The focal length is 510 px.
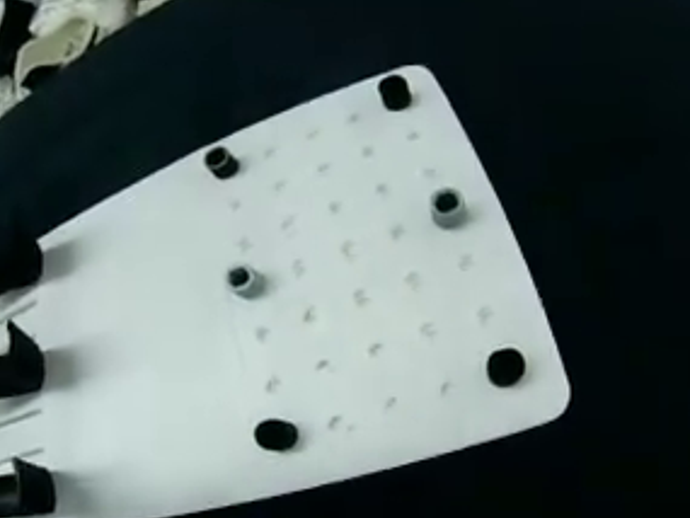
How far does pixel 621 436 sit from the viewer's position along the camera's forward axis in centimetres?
14.8

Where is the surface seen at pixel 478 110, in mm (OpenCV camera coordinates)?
(58, -66, 211)

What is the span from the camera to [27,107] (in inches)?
12.93

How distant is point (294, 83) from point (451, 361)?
15.7 cm

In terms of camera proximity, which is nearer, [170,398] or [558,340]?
[558,340]

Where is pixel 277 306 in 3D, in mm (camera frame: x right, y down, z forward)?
(-25, 18, 191)

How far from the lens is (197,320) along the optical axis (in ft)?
0.65

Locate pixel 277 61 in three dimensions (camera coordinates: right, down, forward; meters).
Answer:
(-0.033, -0.106, 0.256)

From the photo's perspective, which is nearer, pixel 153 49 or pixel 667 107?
pixel 667 107

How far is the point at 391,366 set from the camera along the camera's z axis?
17.1 centimetres

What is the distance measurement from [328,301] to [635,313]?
4.46 inches

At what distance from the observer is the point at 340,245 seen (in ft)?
0.63

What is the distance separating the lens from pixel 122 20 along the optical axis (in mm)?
718

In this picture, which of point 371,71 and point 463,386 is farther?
point 371,71

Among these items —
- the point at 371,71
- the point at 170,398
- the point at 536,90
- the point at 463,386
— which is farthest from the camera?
the point at 371,71

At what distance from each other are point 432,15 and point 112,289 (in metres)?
0.21

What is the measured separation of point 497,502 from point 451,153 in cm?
12.9

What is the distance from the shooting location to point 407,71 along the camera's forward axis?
218mm

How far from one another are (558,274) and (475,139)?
66 mm

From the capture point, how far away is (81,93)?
30.7 centimetres

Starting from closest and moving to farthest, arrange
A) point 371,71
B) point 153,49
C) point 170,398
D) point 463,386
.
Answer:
point 463,386 < point 170,398 < point 371,71 < point 153,49

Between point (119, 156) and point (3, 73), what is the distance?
28.70 inches

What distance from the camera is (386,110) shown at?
0.21 metres
